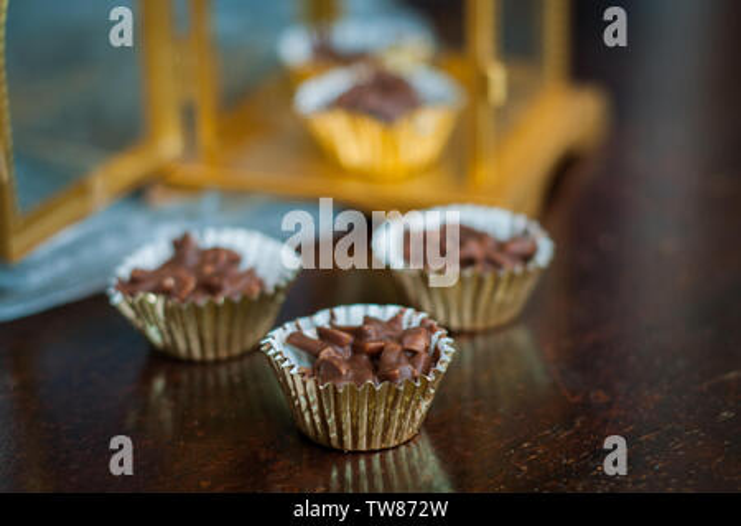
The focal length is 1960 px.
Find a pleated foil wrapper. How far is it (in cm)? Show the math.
Location: (353, 401)
Endpoints: (270, 365), (430, 403)
Size in the image = sqrt((430 - 270)^2 + (403 - 365)^2) = 164 px
True size ≈ 3.8 cm
Distance from the camera = focal length * true size / size in the image = 1960 * 3.8 / 164 = 45.4 cm
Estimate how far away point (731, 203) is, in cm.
60.7
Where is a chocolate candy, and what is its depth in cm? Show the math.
Location: (369, 352)
Endpoints: (287, 342), (432, 348)
Size in the image = sqrt((432 - 287)^2 + (348 - 342)^2) = 145 px
True size ≈ 3.4 cm
Distance from the camera = focal length * true size / size in the image = 1960 * 3.4 / 145 = 46.0 cm
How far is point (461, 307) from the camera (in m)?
0.515
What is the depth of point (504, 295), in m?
0.515
